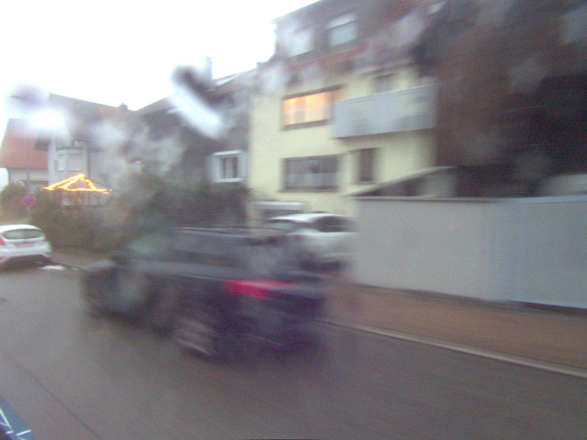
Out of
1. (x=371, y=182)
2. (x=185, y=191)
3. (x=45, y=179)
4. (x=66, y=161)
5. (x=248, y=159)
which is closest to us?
(x=371, y=182)

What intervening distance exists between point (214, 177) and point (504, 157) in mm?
13986

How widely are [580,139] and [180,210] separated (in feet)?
40.6

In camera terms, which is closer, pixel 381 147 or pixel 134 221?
pixel 381 147

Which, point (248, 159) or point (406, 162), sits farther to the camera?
point (248, 159)

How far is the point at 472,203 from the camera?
6255 mm

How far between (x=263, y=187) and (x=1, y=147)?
3936cm

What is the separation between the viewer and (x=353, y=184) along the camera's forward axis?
38.8ft

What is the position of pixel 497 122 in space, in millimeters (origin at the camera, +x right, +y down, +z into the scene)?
(3357, -1559, 6114)

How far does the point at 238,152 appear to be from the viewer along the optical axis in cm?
1680

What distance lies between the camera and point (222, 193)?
15.1m

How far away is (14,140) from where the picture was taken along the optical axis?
40.6 m

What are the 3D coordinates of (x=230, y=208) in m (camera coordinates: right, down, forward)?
(-2.72, -0.50, 15.66)

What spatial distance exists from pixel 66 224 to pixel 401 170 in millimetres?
14764

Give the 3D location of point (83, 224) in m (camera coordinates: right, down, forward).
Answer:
(-8.82, 0.18, 15.13)

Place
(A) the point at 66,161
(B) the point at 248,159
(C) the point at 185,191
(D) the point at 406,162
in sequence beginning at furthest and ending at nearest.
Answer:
1. (A) the point at 66,161
2. (B) the point at 248,159
3. (C) the point at 185,191
4. (D) the point at 406,162

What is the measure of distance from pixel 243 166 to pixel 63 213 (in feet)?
29.5

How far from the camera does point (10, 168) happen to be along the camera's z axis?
38.5 metres

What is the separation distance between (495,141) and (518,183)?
5.22 m

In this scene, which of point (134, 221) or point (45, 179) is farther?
point (45, 179)

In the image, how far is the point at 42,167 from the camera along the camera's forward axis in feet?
131

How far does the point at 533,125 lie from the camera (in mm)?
5835

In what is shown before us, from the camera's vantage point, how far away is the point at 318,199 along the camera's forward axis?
14248 millimetres
